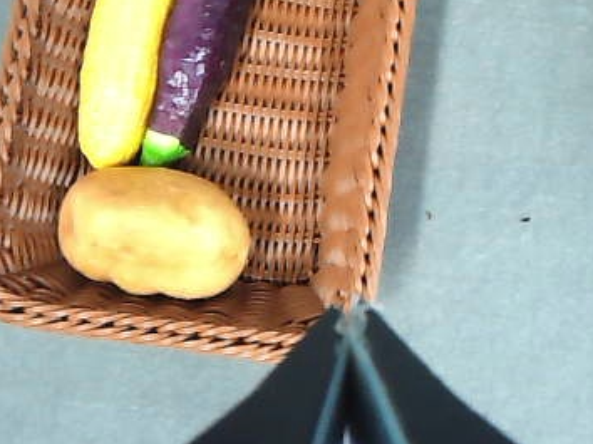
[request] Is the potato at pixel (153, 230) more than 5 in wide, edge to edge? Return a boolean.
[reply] false
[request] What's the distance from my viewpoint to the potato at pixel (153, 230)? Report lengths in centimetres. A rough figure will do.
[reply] 35
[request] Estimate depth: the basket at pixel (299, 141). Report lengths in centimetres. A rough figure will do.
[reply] 42
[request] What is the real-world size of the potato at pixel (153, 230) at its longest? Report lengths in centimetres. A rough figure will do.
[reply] 9
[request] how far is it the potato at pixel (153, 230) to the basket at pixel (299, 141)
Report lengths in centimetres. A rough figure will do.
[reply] 10
